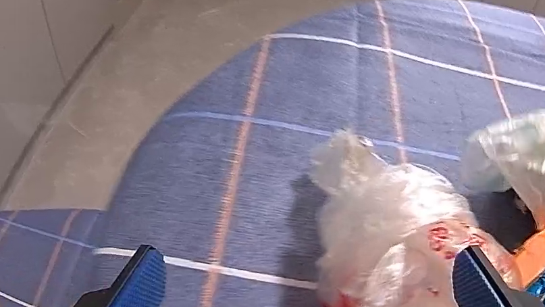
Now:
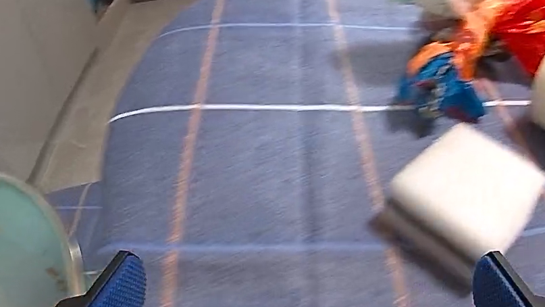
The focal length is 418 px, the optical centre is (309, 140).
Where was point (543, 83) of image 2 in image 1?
out of view
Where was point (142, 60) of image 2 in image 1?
[149, 149]
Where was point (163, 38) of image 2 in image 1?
[180, 119]
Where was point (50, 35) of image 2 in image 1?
[64, 8]
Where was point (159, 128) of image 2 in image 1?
hidden
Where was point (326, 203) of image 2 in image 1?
out of view
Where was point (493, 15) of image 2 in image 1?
out of view
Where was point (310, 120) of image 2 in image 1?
out of view
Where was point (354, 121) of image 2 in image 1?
out of view
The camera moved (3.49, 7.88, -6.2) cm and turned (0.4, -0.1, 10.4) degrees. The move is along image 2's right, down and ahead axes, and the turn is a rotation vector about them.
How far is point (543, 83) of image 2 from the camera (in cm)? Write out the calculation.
Match in image 1: out of view, so can't triangulate
Depth ≈ 19.7 cm
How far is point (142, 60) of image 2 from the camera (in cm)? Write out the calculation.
Match in image 1: (149, 149)
Lens distortion: too large to triangulate
Depth ≈ 27.8 cm
